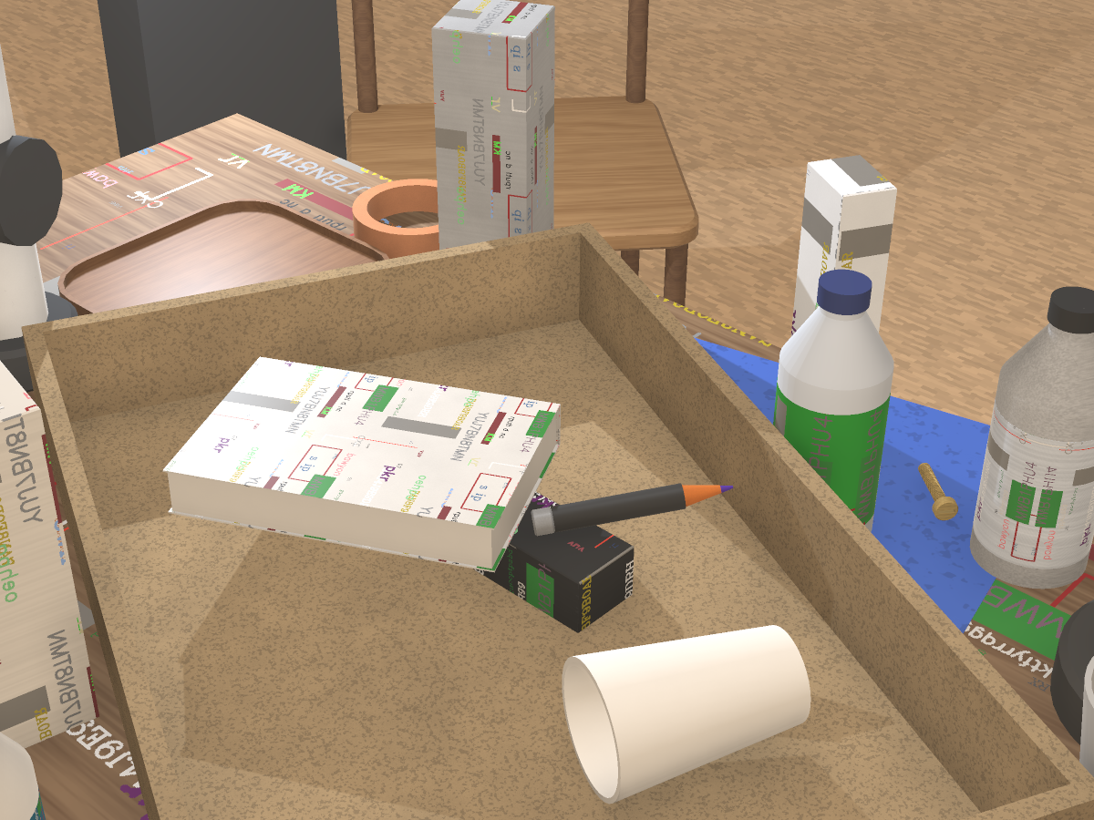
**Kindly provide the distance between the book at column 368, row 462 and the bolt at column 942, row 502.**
roughly 0.354 m

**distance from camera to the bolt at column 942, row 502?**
roughly 1.057 m

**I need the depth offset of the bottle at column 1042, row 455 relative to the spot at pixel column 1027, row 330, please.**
roughly -1.851 m

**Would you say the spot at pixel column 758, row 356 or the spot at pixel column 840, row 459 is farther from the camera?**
the spot at pixel column 758, row 356

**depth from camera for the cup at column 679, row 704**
roughly 0.834 m

